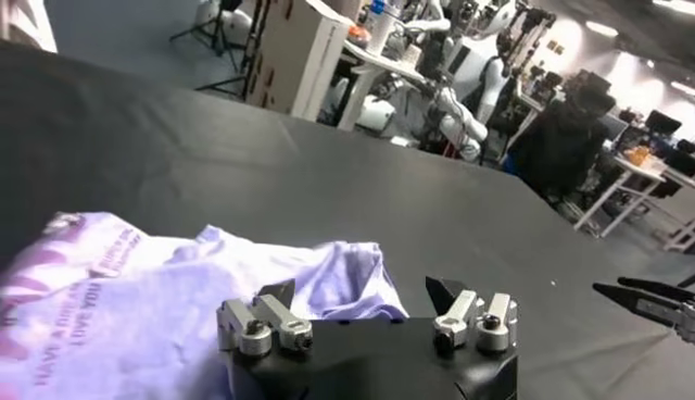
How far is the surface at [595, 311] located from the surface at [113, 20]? 3.42 m.
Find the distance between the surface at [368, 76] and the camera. 1.57 m.
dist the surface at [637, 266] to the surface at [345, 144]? 3.55 m.
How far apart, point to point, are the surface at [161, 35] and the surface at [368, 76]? 2.20 m.
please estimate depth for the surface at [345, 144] 0.63 m.
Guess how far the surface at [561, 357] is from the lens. 0.41 m.
